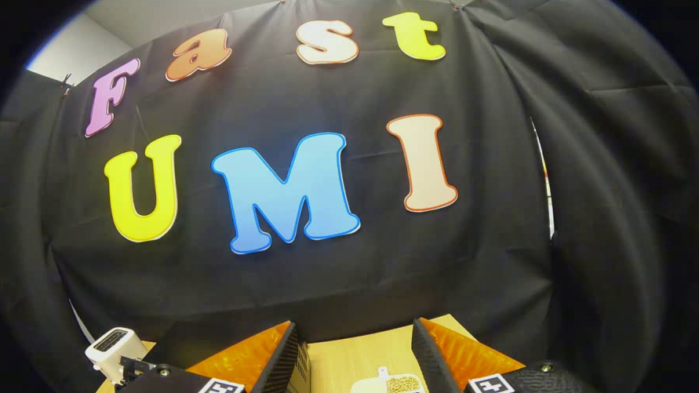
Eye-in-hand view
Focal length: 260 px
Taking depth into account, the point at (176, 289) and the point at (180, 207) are 0.259 m apart.
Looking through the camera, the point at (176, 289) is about 0.523 m away.
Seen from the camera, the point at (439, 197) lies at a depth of 0.623 m.
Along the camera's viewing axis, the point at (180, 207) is 0.534 m out.
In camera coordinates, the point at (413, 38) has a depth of 0.640 m.
